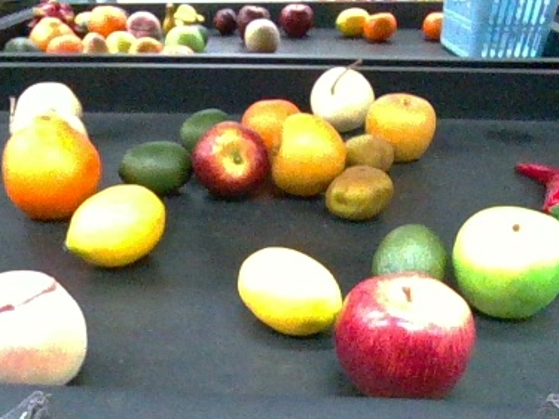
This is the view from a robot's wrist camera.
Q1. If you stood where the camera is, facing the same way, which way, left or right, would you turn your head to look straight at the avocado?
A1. right

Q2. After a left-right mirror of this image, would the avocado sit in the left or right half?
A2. left

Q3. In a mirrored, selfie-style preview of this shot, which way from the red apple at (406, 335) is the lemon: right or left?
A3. right

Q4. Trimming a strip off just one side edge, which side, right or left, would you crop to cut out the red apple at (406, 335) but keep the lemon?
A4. right

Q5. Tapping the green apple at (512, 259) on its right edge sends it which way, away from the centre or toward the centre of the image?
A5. toward the centre

